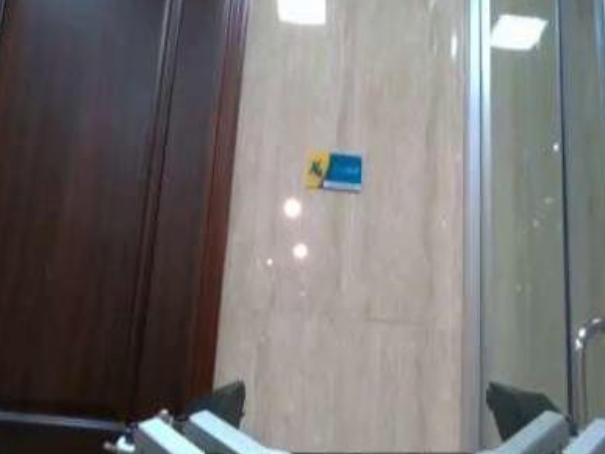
Input: Tell me the distance from the camera to pixel (127, 198). I need it in centimeters.
Output: 120
Input: What's the z-distance of pixel (33, 302) from the camera (centimeters)?
Output: 115
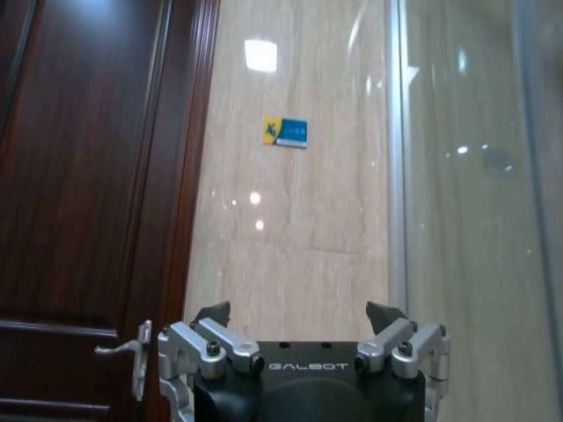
Input: Tell me the distance from the camera to pixel (542, 355). I need it in centimeters.
Output: 35
Input: What's the z-distance of pixel (113, 358) from the camera (centimeters)?
Output: 72
